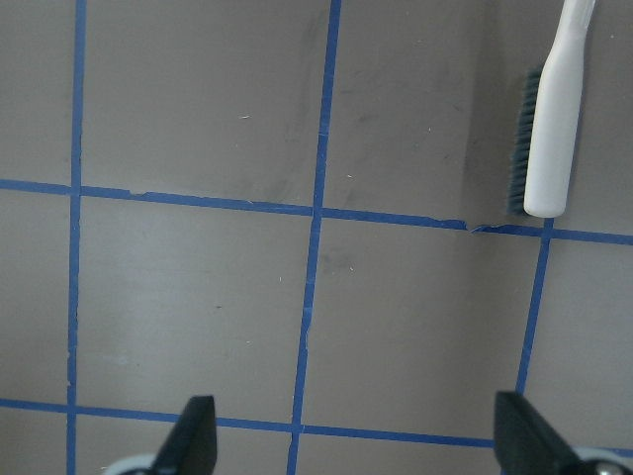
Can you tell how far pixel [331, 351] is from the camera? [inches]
19.4 inches
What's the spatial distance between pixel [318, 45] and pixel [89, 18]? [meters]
0.222 meters
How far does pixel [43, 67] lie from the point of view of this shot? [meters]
0.445 meters
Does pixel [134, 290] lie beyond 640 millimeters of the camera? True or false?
False
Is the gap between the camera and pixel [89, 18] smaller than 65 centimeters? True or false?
True
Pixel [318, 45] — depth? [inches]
17.5 inches
